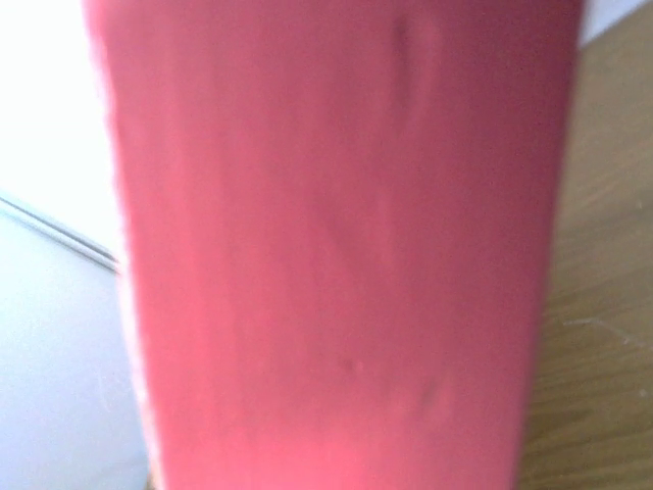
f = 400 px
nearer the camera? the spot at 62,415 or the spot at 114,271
The spot at 62,415

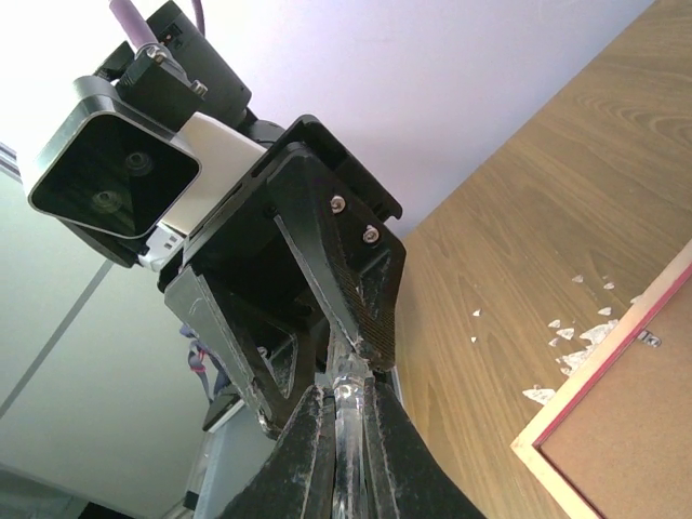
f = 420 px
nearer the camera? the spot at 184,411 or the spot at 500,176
The spot at 500,176

